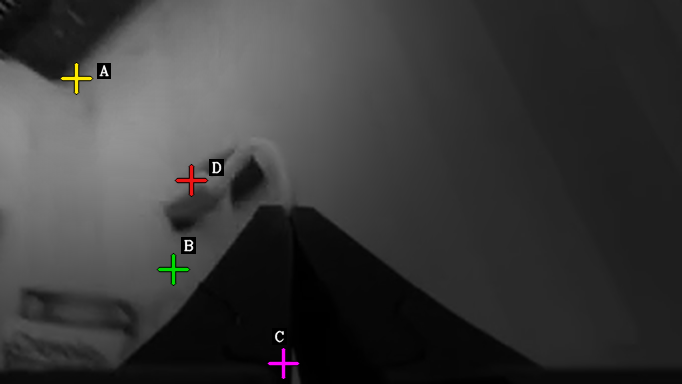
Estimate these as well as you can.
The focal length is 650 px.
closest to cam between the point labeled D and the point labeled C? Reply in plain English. I'd say the point labeled C.
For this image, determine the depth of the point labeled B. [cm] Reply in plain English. 33.5 centimeters or so.
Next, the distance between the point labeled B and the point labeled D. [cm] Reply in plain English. approx 5.0 centimeters
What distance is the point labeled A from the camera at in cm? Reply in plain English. Roughly 39.7 centimeters from the viewpoint.
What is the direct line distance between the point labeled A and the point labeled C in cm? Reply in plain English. 38.5 centimeters
